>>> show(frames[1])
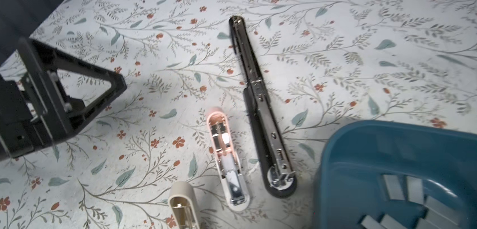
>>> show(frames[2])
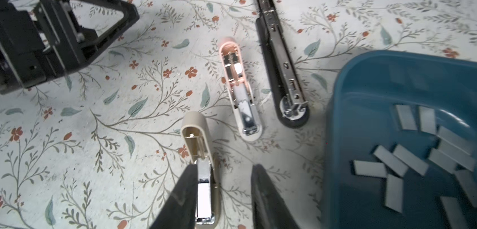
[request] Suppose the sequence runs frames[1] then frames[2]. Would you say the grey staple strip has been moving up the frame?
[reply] yes
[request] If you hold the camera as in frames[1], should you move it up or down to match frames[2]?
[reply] down
